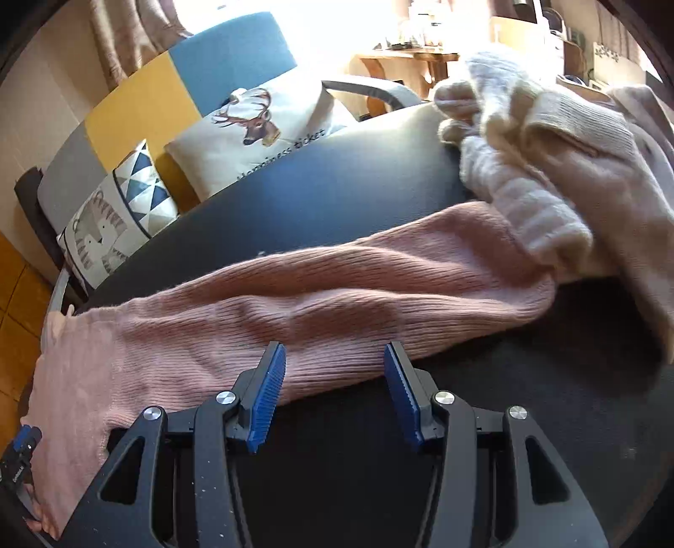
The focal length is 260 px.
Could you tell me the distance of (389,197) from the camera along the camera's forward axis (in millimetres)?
234

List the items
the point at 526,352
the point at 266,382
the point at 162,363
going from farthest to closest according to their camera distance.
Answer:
the point at 162,363 > the point at 526,352 > the point at 266,382

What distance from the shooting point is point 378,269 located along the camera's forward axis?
0.518 feet

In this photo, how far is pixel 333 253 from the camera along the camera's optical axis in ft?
0.54

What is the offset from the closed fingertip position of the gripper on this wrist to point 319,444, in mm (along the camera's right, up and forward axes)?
(-10, -63, 5)

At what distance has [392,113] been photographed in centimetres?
34.9

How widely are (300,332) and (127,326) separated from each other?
19.9cm

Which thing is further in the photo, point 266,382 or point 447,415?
point 266,382

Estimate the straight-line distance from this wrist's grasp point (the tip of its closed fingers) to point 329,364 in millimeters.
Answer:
16

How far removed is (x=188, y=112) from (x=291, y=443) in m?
0.88

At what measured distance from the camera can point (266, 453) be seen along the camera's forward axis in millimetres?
136

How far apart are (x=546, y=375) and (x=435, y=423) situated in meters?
0.11

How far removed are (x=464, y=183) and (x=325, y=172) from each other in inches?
6.19

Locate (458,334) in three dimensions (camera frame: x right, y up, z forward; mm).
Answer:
(69, -30, 129)

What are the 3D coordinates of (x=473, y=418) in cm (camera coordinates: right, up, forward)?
(4.5, -4.4, 6.5)

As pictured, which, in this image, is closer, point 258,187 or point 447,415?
point 447,415

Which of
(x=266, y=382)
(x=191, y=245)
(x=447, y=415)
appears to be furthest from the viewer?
(x=191, y=245)

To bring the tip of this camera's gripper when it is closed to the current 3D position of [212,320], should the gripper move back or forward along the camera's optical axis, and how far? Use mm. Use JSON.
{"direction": "forward", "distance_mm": 48}

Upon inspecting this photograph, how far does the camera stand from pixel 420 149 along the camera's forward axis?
0.27 metres

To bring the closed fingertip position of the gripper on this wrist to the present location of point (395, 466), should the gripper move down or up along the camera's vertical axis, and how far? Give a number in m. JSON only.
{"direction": "down", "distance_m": 0.069}

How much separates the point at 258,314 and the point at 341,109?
2.398 ft

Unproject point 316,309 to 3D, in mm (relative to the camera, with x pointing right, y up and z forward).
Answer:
(-10, -17, 152)

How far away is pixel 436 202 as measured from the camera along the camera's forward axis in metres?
0.21

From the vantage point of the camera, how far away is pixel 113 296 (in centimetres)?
28.1

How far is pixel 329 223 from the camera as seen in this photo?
0.23 m

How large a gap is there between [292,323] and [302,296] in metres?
0.02

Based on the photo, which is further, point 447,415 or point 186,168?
point 186,168
